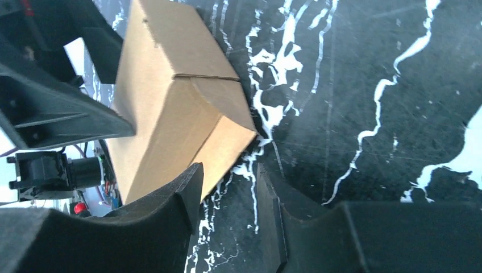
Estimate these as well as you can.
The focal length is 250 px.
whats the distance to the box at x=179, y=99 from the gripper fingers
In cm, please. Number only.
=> 5.5
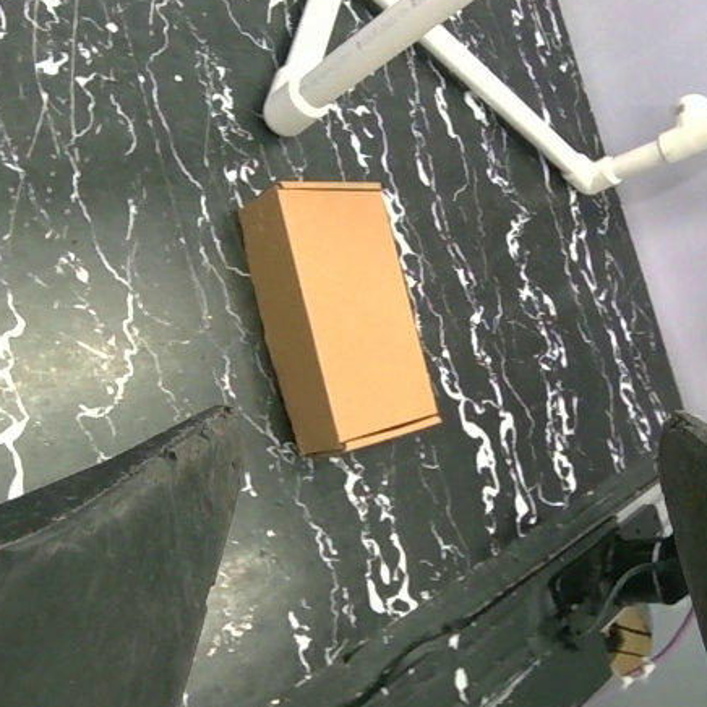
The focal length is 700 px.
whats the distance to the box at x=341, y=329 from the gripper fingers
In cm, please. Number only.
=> 33.0
